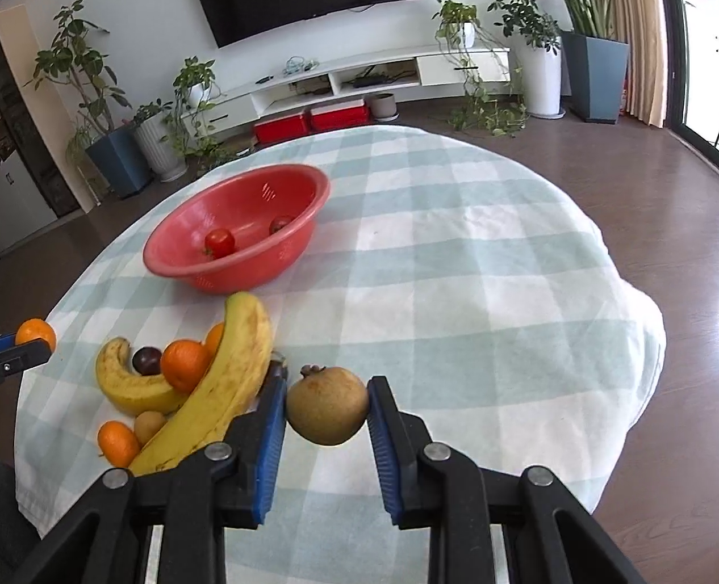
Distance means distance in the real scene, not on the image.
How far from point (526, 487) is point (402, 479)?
30 mm

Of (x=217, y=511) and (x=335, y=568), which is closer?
(x=217, y=511)

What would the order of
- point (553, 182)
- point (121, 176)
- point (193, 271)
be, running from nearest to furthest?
point (193, 271), point (553, 182), point (121, 176)

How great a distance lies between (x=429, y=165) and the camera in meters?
0.418

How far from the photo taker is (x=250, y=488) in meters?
0.067

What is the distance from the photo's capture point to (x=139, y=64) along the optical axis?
172.4cm

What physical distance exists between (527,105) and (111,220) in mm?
2861

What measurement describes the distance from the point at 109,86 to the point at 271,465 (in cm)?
285.9

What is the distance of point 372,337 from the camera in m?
0.244

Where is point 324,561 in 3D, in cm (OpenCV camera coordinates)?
(-1.4, 13.8, 13.9)

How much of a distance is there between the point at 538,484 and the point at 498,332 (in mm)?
167

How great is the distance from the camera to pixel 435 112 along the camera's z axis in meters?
1.924

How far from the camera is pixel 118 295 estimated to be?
0.354 metres

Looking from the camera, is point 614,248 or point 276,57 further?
point 276,57

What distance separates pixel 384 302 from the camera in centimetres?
26.5

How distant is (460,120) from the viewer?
1.706m

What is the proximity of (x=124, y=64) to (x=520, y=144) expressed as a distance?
2.669 metres

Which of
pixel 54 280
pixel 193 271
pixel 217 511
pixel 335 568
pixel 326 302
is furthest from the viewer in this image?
pixel 54 280

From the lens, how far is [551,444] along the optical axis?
0.161 metres

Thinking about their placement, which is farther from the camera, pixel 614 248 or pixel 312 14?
pixel 312 14

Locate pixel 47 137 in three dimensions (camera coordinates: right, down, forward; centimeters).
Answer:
(-258.9, -135.9, 183.3)

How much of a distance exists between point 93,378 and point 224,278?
0.179m

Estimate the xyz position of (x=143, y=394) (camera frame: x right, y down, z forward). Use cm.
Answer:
(-15.6, 7.5, 21.2)
